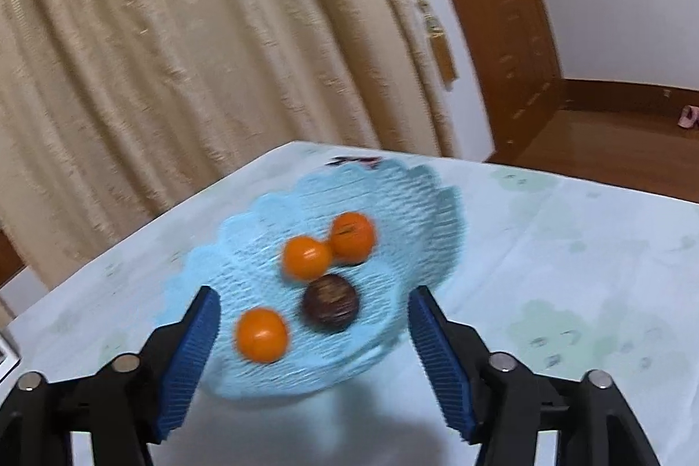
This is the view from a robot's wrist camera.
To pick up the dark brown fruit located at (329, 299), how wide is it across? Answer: 3.7 cm.
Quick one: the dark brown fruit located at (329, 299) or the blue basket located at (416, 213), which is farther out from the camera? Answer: The blue basket.
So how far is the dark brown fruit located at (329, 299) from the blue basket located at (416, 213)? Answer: 8.9 cm.
